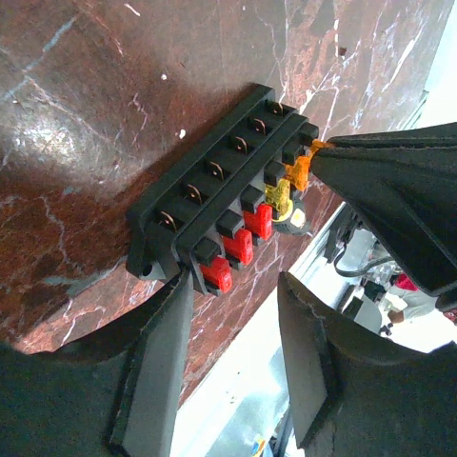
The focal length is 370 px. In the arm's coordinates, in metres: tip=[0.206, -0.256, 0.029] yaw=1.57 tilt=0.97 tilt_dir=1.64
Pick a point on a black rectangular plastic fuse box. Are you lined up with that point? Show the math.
Black rectangular plastic fuse box: pixel (216, 162)
Where the gripper would land if it went straight down: (220, 274)
Offset right in the picture ≈ 0.027 m
Offset up in the picture ≈ 0.030 m
Picture right, in the arm's axes = (cos(yaw), sin(yaw)) = (cos(1.57), sin(1.57)) = (0.001, 1.000)
Picture up, in the arm's axes = (-sin(yaw), cos(yaw)) = (-1.000, 0.001)
Move = offset right * picture right + offset up * picture up = 0.027 * (0.001, 1.000) + 0.030 * (-1.000, 0.001) = (-0.030, 0.027) m
Goal = tip + move = (0.206, -0.256) + (-0.030, 0.027) = (0.176, -0.229) m
Distance to move = sqrt((-0.030)^2 + 0.027^2) = 0.040 m
Lined up (within 0.02 m)? 0.040 >= 0.02, so no
